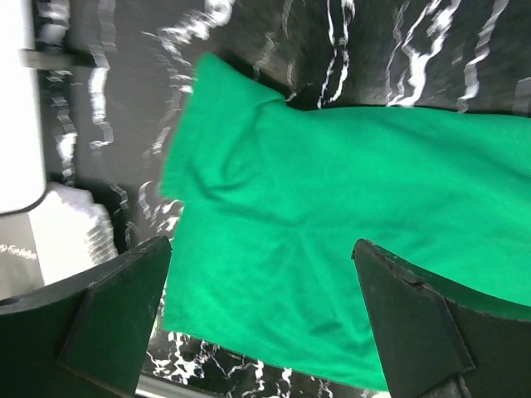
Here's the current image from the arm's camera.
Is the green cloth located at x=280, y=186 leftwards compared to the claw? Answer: no
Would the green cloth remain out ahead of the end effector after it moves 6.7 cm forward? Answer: yes
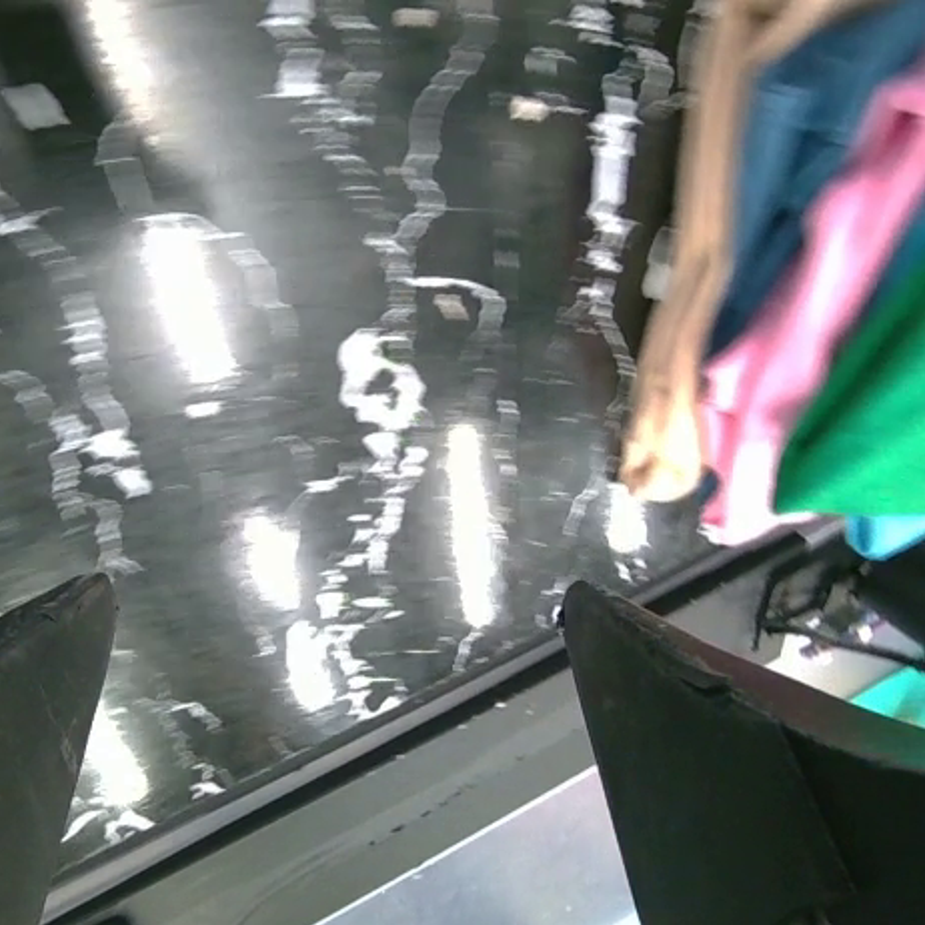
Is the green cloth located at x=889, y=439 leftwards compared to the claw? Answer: no
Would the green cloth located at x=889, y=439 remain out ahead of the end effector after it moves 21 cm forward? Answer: no
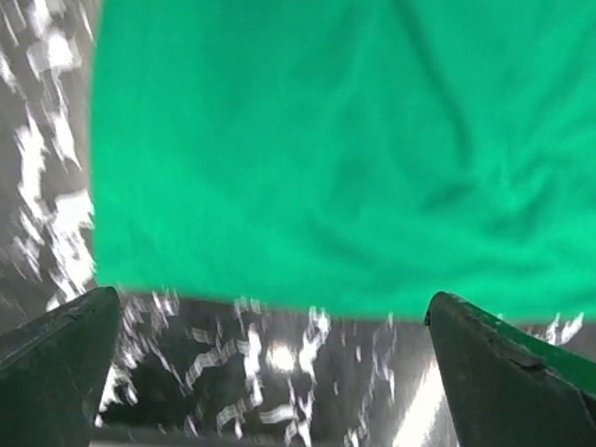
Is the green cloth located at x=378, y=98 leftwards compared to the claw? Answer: no
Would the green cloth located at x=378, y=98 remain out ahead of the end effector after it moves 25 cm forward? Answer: no
